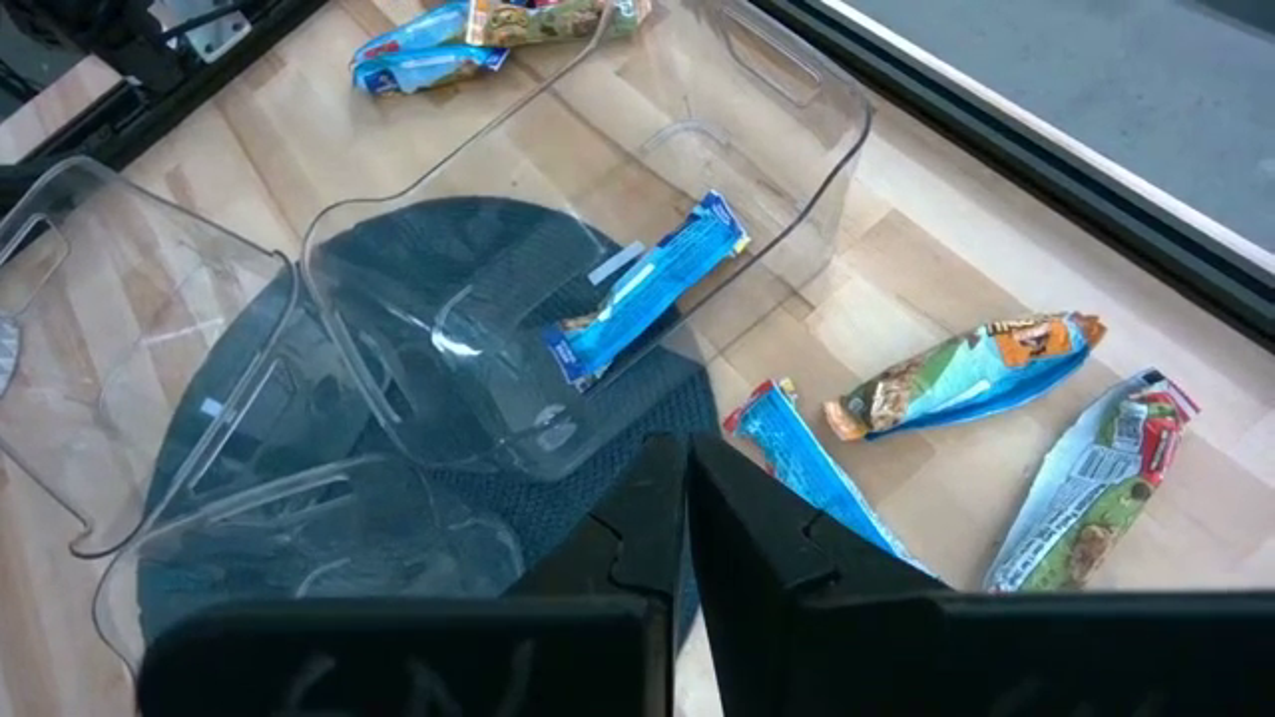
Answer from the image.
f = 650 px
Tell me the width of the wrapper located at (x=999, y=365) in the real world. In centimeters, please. I'd put it at 3.9 cm.
